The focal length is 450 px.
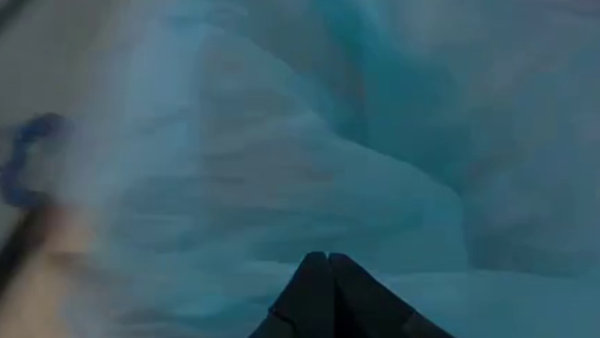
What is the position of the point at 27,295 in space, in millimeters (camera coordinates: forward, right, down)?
(390, -244, 113)

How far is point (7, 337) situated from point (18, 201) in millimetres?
1049

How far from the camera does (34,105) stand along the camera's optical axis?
1428 mm

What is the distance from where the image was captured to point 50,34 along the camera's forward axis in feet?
5.19

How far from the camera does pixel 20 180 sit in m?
1.29

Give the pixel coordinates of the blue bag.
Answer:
(401, 148)

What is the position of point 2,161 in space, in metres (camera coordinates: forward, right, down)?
(1.317, -0.885, -0.023)

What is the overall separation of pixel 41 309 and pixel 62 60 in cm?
136.9

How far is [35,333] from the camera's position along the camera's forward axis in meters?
0.38

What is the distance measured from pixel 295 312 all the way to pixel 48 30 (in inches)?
72.04

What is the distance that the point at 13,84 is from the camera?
4.783ft

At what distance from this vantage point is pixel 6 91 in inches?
56.68

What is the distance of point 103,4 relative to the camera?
167.8 cm

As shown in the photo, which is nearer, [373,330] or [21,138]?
[373,330]

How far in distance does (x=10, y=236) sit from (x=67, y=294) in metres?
0.07

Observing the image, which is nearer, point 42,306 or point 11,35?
point 42,306

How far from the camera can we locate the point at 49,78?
148.4 centimetres

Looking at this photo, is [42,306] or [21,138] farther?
[21,138]
